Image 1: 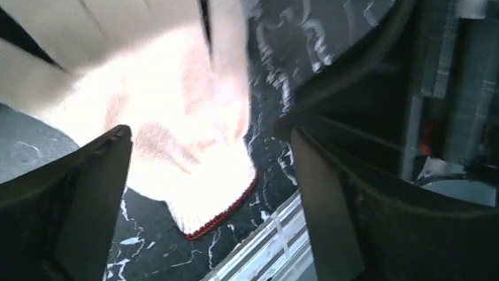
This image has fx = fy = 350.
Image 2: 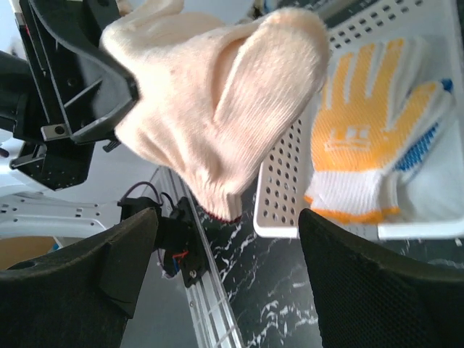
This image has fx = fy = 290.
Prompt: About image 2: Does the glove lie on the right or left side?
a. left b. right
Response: b.

